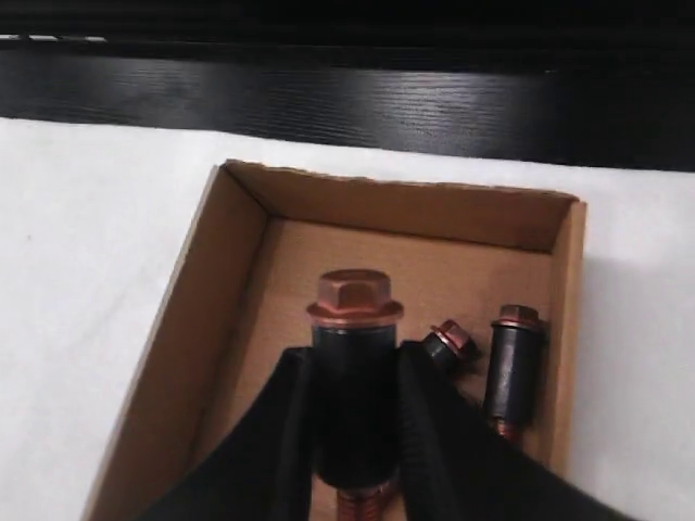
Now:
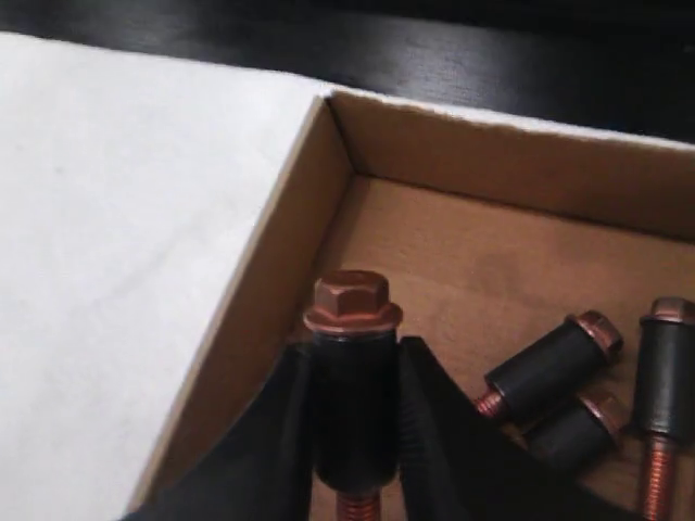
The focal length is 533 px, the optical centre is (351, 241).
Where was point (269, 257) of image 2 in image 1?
[187, 305]
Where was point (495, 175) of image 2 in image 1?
[371, 213]
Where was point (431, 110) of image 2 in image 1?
[304, 170]
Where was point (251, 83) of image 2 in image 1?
[185, 139]
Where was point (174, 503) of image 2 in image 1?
on the gripper
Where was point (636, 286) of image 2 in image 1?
[497, 292]
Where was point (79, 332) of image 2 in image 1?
[56, 376]
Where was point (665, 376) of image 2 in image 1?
[502, 370]
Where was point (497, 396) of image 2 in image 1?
hidden
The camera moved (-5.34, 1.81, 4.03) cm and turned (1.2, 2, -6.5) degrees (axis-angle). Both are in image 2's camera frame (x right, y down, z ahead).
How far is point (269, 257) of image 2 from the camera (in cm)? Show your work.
In image 1: (187, 305)
Lens distortion: small
With the camera's turn undone = (187, 305) rotated by (-1.2, -2, 6.5) degrees = (159, 297)
Disparity in x = 159 − 269 = -110 px
Pixels from centre = 159 − 351 = -192 px
Depth = (focal length × move right − pixels from centre × move ahead) / disparity = (533 × (-5.34) − (-192) × 4.03) / (-110) = (-2846.22 − (-773.76)) / (-110) = -2072.46 / (-110) = 18.8 cm
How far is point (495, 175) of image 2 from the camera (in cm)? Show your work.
In image 1: (371, 213)
Lens distortion: small
With the camera's turn undone = (371, 213) rotated by (-1.2, -2, 6.5) degrees = (355, 226)
Disparity in x = 355 − 495 = -140 px
Pixels from centre = 355 − 351 = 4 px
Depth = (focal length × move right − pixels from centre × move ahead) / disparity = (533 × (-5.34) − 4 × 4.03) / (-140) = (-2846.22 − 16.12) / (-140) = -2862.34 / (-140) = 20.4 cm
